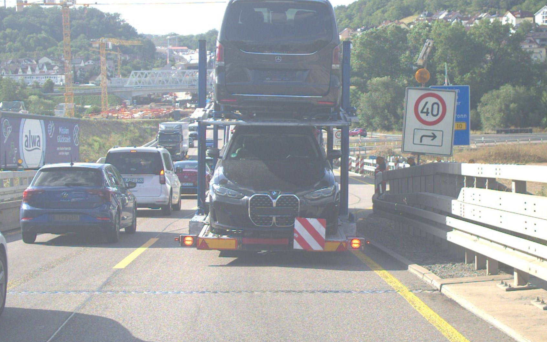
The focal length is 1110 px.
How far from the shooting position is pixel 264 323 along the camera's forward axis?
9997 millimetres

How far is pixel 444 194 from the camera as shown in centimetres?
1774

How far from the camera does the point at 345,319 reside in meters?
10.2

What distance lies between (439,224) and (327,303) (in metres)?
5.16

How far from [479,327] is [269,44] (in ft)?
21.9

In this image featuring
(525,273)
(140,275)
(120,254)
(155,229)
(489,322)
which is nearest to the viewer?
(489,322)

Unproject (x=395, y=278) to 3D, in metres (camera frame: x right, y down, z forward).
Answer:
(1.51, 1.33, 13.80)

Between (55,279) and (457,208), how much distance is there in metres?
5.31

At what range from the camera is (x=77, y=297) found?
1160 centimetres

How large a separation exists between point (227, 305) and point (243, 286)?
5.79 ft

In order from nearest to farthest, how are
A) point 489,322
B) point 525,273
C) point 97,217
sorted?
1. point 489,322
2. point 525,273
3. point 97,217

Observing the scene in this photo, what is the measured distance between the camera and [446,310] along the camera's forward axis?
11.0 meters

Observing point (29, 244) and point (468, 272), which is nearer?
point (468, 272)

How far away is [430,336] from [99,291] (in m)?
4.53

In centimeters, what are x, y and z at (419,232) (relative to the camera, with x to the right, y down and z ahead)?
(267, 112, 2039)

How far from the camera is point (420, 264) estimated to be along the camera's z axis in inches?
587

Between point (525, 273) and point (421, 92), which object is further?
point (421, 92)

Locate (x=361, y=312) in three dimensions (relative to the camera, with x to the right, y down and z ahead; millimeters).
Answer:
(855, 1363, 10802)

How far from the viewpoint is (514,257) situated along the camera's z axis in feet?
37.3

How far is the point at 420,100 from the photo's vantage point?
27.2m

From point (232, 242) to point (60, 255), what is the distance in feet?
11.6

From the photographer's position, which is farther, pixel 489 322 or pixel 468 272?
pixel 468 272

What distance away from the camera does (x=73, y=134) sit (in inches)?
2724
